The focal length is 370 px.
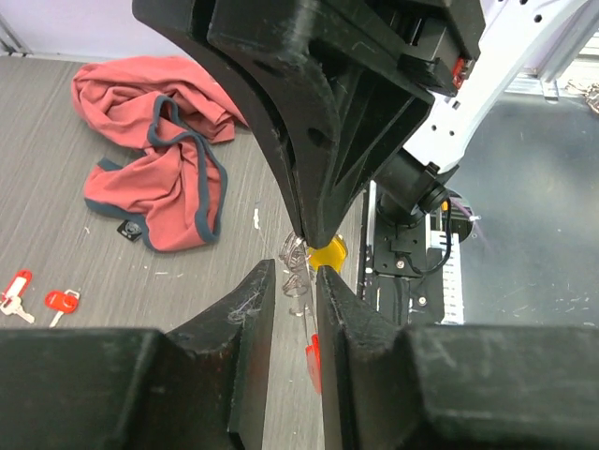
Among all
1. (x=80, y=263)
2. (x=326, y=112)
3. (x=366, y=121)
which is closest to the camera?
(x=326, y=112)

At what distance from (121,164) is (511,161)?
1.996 ft

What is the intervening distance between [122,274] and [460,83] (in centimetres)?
48.9

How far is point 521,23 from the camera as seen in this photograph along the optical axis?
29.6 centimetres

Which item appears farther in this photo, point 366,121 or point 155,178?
point 155,178

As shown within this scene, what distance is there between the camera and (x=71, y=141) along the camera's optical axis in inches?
23.50

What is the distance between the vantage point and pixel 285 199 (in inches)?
5.96

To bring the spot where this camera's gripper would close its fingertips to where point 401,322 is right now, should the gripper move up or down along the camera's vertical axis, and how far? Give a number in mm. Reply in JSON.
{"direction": "down", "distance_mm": 104}

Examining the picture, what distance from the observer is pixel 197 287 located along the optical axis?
0.489 metres

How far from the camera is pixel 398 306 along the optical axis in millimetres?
473

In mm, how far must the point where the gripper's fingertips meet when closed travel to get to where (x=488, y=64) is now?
291

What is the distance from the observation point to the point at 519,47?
0.304 meters

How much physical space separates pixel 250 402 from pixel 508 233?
0.536m

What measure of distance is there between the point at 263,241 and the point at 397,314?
0.668 ft

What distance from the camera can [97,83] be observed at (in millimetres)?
556

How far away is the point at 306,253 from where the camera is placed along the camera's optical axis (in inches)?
6.83

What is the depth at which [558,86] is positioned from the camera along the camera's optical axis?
623 millimetres

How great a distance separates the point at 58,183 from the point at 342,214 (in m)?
0.560

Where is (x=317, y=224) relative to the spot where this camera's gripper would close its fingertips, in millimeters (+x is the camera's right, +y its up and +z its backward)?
(10, 18, -3)

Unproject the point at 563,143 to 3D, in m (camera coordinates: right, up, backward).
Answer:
(0.419, 0.131, -0.575)

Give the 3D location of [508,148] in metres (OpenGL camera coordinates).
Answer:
(0.330, 0.123, -0.574)

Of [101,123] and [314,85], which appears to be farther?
[101,123]

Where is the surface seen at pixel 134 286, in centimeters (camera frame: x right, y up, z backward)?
(-22.3, -8.0, -49.2)

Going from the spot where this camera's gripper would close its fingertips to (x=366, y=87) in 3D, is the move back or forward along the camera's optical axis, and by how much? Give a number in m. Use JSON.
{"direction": "back", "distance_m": 0.026}

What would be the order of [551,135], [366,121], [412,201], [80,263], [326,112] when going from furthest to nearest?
[551,135]
[80,263]
[412,201]
[366,121]
[326,112]

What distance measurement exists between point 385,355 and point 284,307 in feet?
1.471
